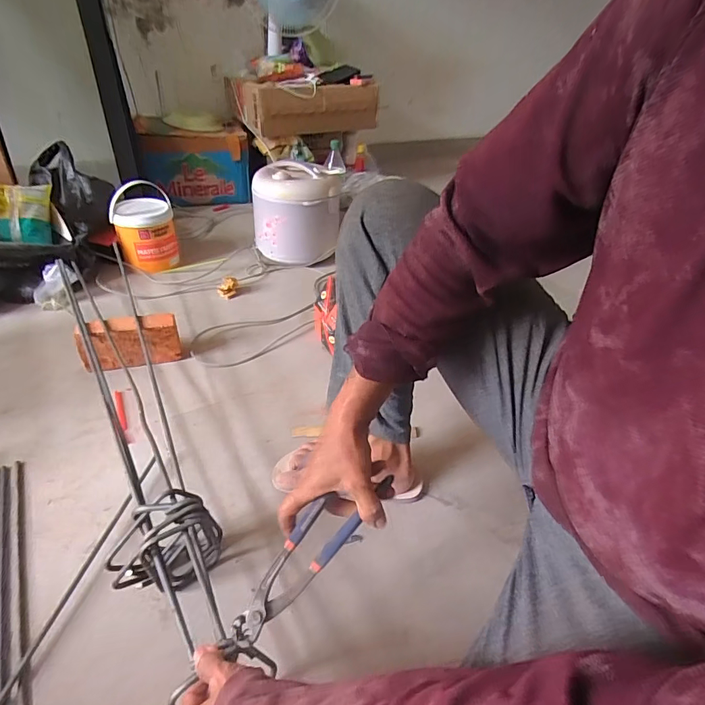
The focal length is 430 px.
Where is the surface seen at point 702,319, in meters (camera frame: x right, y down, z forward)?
(0.165, -0.016, 0.201)

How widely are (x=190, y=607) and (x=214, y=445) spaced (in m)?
0.273

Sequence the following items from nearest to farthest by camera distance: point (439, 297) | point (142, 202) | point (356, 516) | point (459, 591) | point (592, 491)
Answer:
1. point (592, 491)
2. point (439, 297)
3. point (356, 516)
4. point (459, 591)
5. point (142, 202)

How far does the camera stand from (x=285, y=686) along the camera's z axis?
35.9 cm

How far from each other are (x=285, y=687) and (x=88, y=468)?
541 millimetres

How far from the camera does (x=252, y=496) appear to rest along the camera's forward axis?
2.336ft

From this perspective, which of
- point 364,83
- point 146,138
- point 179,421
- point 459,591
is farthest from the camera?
point 364,83

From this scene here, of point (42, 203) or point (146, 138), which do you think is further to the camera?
point (146, 138)

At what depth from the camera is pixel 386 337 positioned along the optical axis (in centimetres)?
41.0

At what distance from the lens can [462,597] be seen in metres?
0.604

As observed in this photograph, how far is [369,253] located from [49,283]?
939mm

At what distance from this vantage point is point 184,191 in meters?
1.522

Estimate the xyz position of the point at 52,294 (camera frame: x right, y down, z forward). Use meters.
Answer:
(-0.726, -0.140, 1.035)

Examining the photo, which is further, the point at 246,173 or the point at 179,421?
the point at 246,173

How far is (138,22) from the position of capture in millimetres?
1268

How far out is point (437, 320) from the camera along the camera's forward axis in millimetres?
409

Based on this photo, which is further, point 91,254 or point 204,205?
point 204,205

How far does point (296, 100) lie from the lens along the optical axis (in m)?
1.433

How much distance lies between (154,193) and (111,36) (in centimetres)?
48.7

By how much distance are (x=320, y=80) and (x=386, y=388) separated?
1468mm

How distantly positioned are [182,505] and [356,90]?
61.07 inches

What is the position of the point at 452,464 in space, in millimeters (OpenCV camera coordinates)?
(186, 208, 792)

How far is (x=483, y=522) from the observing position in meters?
0.697
